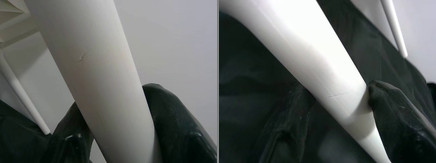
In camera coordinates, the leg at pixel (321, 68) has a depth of 7.0cm.
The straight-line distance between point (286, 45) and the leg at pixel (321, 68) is 2.0cm.
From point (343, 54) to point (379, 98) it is 3.1cm.
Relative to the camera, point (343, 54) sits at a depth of 7.9cm.
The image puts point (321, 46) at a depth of 6.9cm.
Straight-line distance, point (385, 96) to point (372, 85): 1.8cm.
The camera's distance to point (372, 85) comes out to 8.7cm.
